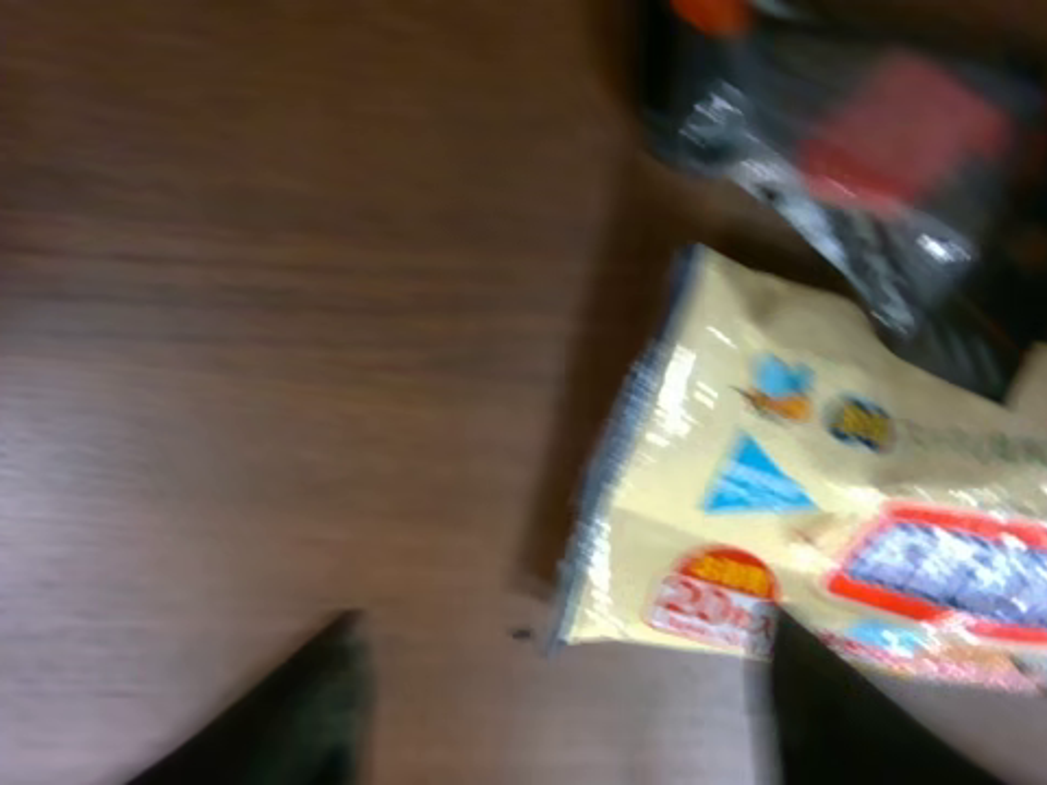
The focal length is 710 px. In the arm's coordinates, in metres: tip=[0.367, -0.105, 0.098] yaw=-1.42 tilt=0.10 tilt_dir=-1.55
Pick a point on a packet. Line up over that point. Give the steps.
Packet: pixel (993, 544)
Spot straight below the gripper: (525, 338)
Error right in the image ≈ 0.125 m
Error up in the image ≈ -0.048 m
Image right, in the arm's axes = (cos(yaw), sin(yaw)) = (cos(-1.42), sin(-1.42)) = (0.150, -0.989)
Image up, in the arm's axes = (-sin(yaw), cos(yaw)) = (0.989, 0.150)
Move = error right × image right + error up × image up = 0.125 × (0.150, -0.989) + (-0.048) × (0.989, 0.150) = (-0.029, -0.131) m
Target = tip + move = (0.367, -0.105) + (-0.029, -0.131) = (0.338, -0.236) m
Distance to move = √((-0.029)² + (-0.131)²) = 0.134 m
Lined up already (within 0.02 m)? 0.134 ≥ 0.02, so no
